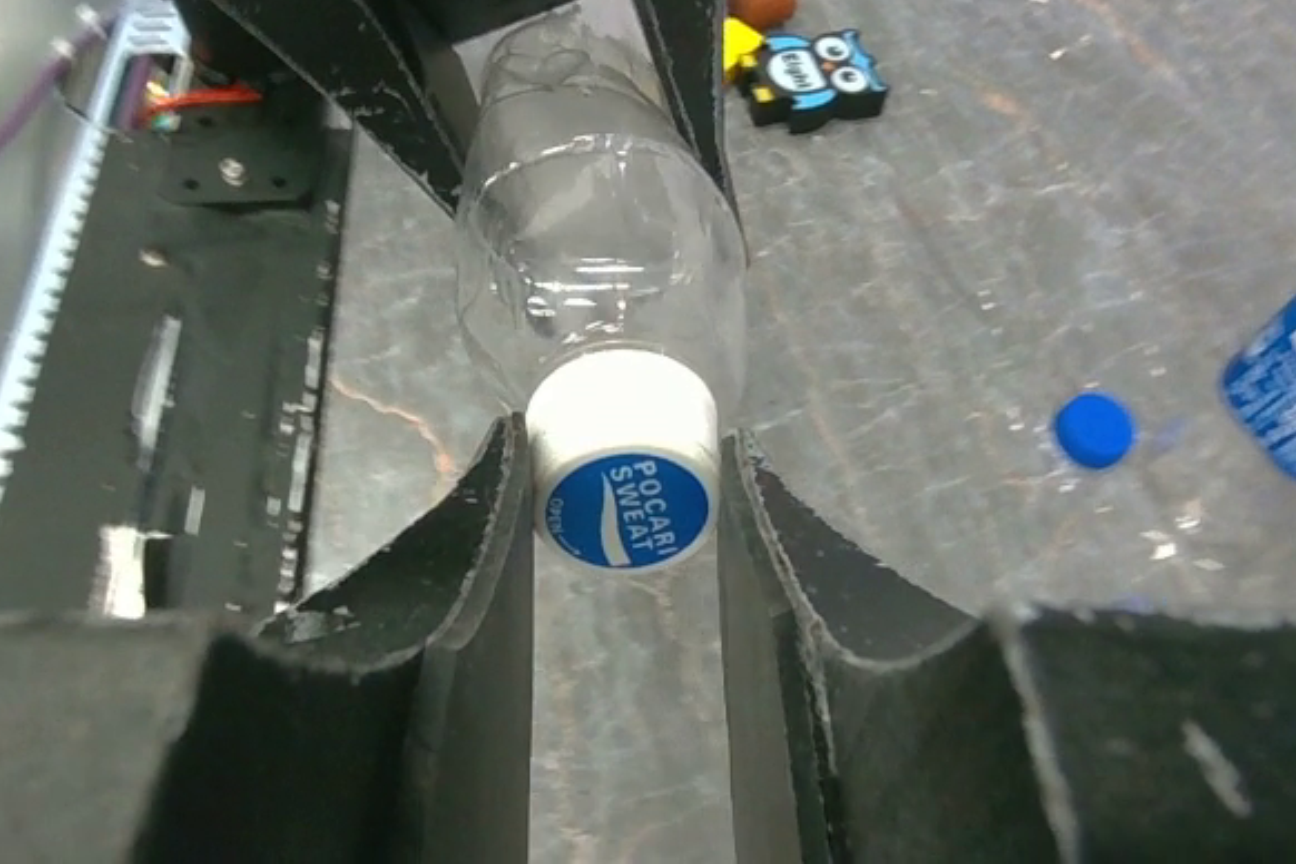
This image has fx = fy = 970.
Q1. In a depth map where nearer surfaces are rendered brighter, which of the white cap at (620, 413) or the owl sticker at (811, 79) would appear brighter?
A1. the white cap

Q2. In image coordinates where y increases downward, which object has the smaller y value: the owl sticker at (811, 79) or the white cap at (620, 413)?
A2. the owl sticker

